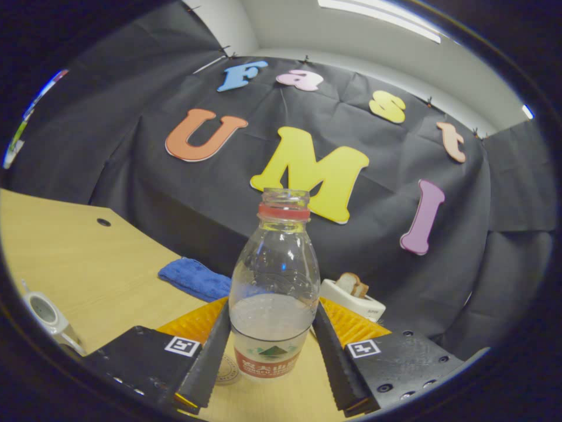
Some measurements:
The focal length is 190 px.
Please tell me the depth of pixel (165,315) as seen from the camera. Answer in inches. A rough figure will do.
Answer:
9 inches
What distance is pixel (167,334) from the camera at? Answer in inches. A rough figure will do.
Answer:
2 inches
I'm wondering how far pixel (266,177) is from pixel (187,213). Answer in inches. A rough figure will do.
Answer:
13 inches
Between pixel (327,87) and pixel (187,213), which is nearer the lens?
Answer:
Pixel (187,213)
